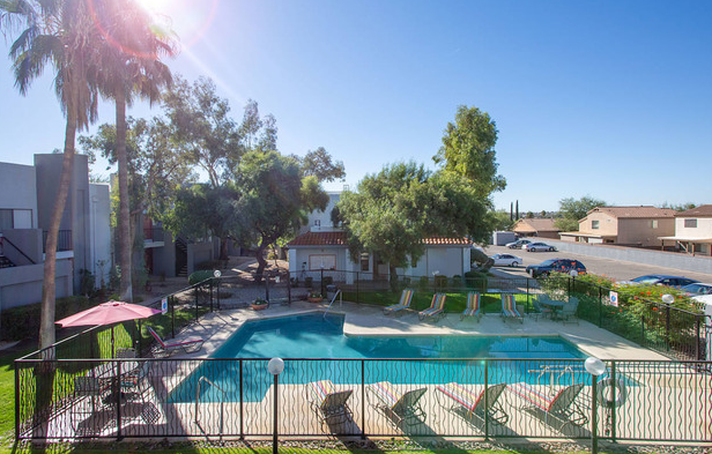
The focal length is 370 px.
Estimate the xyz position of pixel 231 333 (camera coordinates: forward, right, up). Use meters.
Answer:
(13.77, -4.60, -3.95)

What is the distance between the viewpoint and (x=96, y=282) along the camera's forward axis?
1895 centimetres

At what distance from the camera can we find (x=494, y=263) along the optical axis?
107 ft

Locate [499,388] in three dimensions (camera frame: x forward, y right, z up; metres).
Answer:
(6.68, 2.63, -2.95)

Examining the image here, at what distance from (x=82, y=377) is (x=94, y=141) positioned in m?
20.6

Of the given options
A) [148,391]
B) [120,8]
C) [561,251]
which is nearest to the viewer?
[148,391]

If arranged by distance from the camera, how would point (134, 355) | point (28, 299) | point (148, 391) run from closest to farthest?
point (148, 391)
point (134, 355)
point (28, 299)

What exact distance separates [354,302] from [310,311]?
8.58 ft

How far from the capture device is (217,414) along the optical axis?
7327mm

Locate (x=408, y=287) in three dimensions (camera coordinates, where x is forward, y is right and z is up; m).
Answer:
(19.90, 2.86, -3.25)

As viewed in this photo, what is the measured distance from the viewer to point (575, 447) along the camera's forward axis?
6.04 meters

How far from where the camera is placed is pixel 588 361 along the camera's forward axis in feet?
17.8

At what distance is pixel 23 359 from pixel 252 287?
1646 centimetres

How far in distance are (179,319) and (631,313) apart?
1658cm

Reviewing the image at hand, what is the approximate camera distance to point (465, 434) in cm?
643

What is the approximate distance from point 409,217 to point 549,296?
7.08 metres

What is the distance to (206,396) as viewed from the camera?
29.5 feet

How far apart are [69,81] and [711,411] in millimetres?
17410

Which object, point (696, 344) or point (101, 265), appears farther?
point (101, 265)

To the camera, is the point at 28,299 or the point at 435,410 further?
the point at 28,299

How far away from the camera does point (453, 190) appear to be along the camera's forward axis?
17.4 metres

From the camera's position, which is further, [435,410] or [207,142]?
[207,142]

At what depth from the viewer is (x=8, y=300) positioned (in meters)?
13.3
